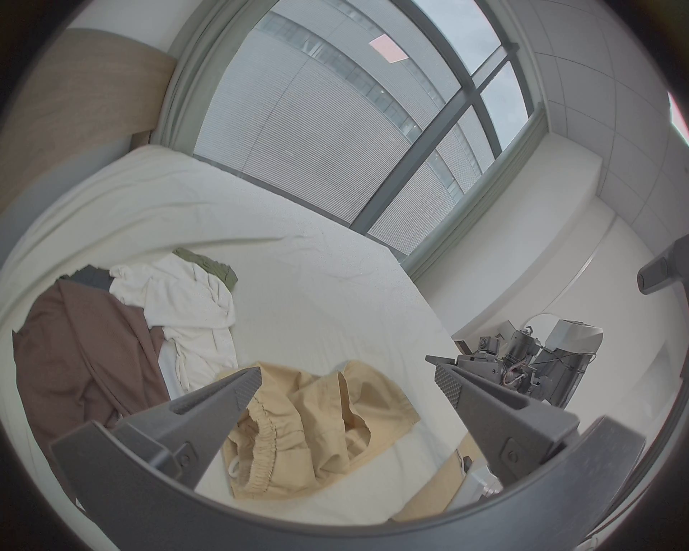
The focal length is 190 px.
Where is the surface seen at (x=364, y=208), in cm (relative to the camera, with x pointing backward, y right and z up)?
(-154.9, 17.4, 57.7)

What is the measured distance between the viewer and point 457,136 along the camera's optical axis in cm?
120.7

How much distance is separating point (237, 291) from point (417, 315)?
935 mm

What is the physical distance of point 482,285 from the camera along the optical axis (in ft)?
5.57

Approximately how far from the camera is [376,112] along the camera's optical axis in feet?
3.34

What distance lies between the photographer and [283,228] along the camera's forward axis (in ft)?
2.58

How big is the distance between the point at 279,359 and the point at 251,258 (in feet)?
1.05

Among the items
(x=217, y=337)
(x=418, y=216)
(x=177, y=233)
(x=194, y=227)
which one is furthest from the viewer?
(x=418, y=216)

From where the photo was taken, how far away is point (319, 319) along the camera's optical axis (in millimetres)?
530

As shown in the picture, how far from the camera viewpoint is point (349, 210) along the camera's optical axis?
60.04 inches

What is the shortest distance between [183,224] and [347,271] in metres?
0.67

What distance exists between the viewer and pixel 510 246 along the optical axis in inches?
59.90

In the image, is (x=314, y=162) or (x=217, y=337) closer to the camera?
(x=217, y=337)

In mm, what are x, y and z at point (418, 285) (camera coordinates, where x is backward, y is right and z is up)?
(-2172, 912, -119)

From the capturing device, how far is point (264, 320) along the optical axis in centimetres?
41.3

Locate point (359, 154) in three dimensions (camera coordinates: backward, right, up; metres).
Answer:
(-1.206, 0.108, 0.884)

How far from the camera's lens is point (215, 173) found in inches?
30.01

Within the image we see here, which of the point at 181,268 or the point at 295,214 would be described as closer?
the point at 181,268

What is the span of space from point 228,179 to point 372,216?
107.7 cm

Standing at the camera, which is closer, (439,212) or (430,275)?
(439,212)

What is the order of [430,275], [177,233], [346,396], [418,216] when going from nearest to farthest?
1. [346,396]
2. [177,233]
3. [418,216]
4. [430,275]

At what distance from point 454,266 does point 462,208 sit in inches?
26.02

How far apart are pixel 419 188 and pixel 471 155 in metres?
0.70
